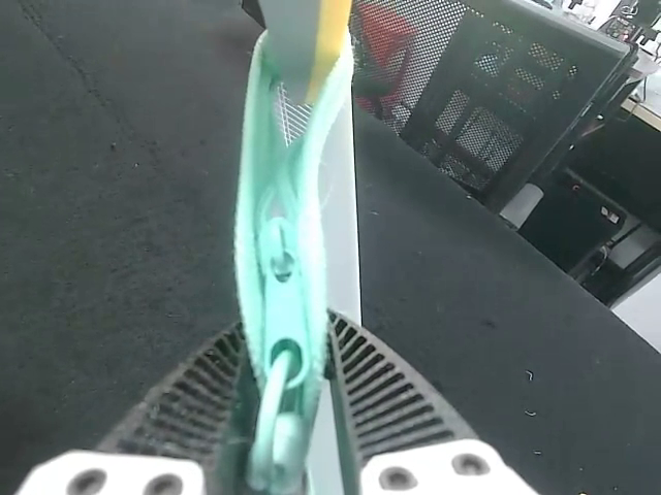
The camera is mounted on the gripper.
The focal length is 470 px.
> what is distance of pixel x=511, y=113 to the camera
Measure in cm.
64.4 cm
> In terms of distance to the camera, which is greater: pixel x=398, y=262 or pixel x=138, y=216?
pixel x=398, y=262
> From where this photo was taken, how far away is pixel x=594, y=387 in cm?
36.1 cm
> I'm trying to figure out if pixel x=409, y=241 or pixel x=579, y=410 is closer to the camera. Which?
pixel x=579, y=410
> Between pixel x=594, y=387 and pixel x=447, y=258, what's the distance in cm?
14.7 cm
